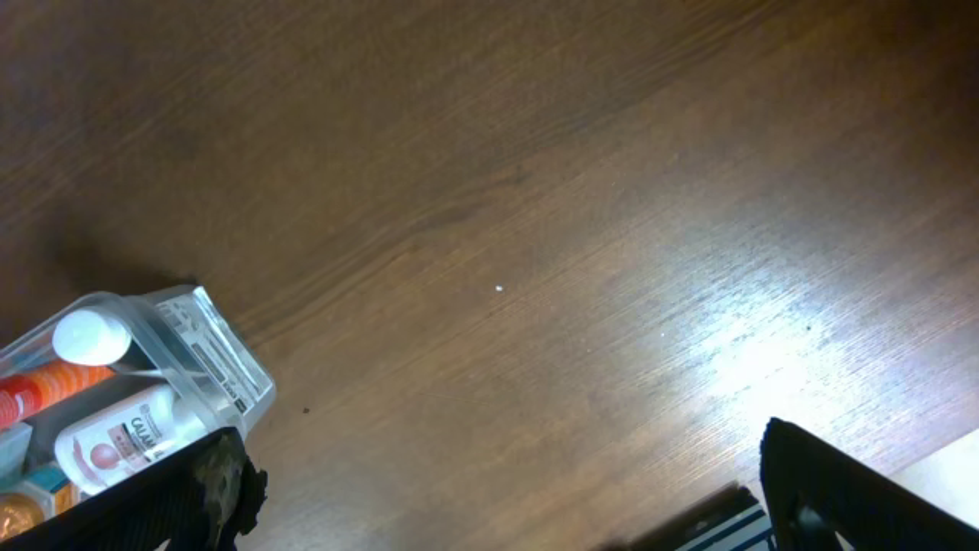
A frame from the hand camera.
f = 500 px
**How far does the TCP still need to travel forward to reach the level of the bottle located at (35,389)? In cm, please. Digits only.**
17.2

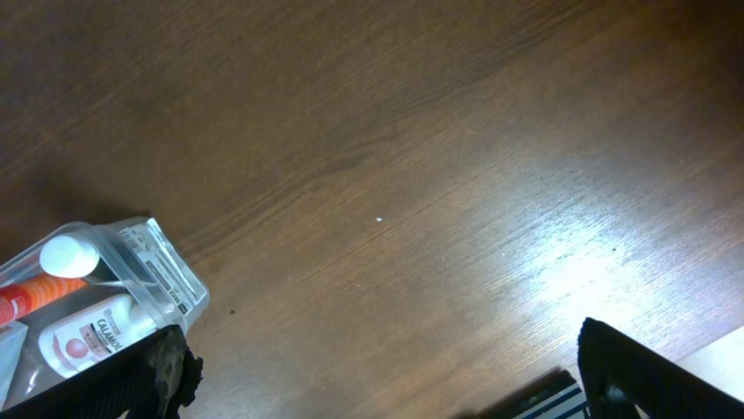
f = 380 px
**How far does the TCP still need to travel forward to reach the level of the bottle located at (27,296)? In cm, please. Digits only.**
17.2

